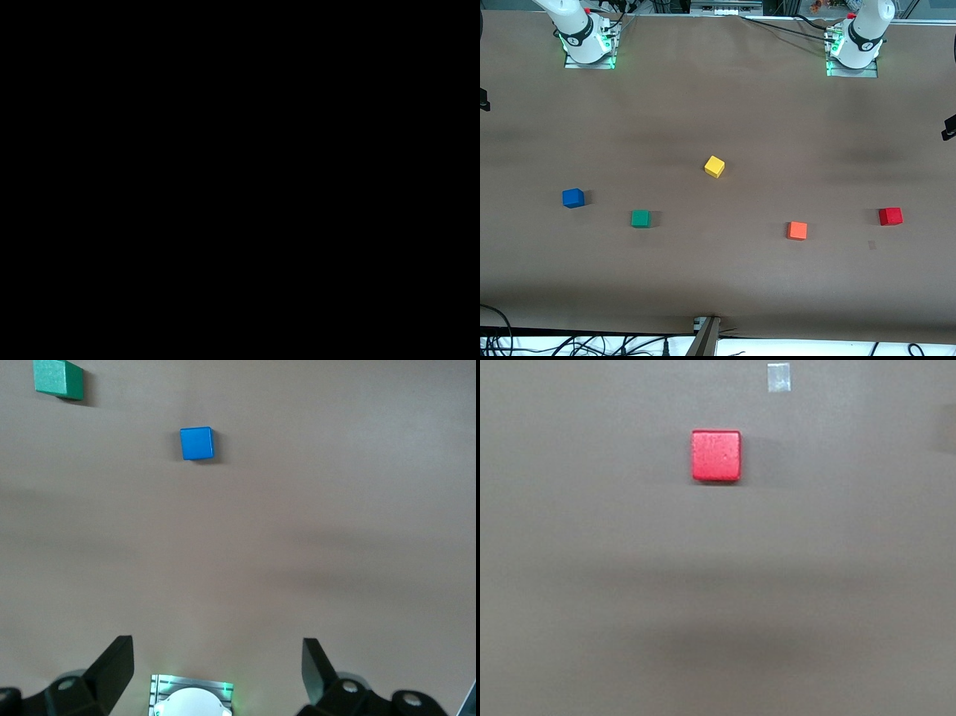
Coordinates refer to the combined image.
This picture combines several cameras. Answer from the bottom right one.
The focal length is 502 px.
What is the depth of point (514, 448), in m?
0.542
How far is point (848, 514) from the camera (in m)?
0.560
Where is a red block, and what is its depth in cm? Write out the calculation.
Pixel: (717, 456)
Edge pixels: (717, 428), (717, 483)
Span in pixels = 483 - 428 = 55 px
Real span ≈ 5.3 cm
Depth = focal length · real span / span in pixels = 502 · 5.3 / 55 = 48.4 cm
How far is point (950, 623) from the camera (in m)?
0.583
